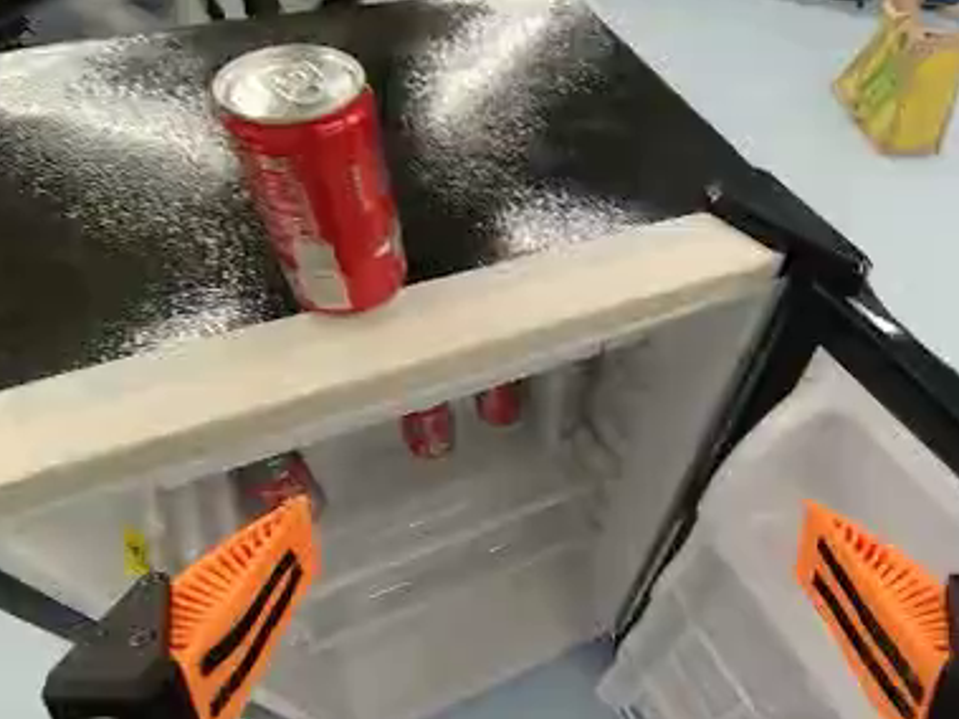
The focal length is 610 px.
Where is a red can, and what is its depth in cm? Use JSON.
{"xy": [325, 198], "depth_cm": 24.6}
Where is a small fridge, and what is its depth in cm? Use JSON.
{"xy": [332, 345], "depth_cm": 28.3}
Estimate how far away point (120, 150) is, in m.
0.363
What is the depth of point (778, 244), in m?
0.340
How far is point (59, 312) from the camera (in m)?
0.288
